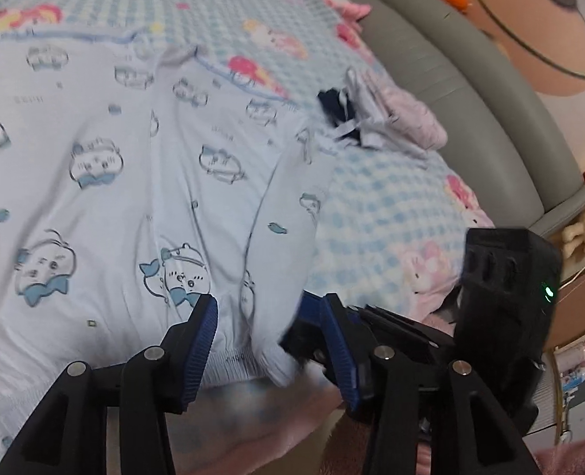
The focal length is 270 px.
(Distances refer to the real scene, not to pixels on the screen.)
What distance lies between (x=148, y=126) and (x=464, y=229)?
519 mm

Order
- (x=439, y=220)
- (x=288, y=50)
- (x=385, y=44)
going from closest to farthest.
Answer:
(x=439, y=220)
(x=288, y=50)
(x=385, y=44)

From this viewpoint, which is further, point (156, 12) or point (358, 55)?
point (358, 55)

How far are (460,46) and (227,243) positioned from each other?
3.365 feet

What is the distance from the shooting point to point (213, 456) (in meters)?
0.12

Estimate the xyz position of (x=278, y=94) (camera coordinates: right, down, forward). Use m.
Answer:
(-0.016, -0.198, 0.340)

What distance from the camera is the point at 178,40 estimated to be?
260 mm

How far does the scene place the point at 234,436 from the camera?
0.424 feet

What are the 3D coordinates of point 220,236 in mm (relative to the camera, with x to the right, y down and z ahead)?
(-47, 0, 173)

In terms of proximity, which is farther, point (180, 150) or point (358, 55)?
point (358, 55)

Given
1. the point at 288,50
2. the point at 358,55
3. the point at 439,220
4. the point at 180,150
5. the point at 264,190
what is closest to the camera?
the point at 180,150

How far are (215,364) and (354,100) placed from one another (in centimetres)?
42.8

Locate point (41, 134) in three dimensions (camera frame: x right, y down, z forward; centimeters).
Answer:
(-15.9, -6.6, 11.0)

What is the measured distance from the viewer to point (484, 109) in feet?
2.13

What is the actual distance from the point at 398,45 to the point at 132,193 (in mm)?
987

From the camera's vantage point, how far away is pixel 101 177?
0.449 feet

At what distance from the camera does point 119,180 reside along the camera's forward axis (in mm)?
145

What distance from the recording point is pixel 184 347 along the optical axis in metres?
0.08

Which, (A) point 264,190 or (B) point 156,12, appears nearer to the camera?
(A) point 264,190

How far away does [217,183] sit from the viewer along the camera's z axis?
19.1 cm

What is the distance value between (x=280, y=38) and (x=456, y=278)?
60.0 centimetres

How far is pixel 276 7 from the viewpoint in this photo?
55.2 cm
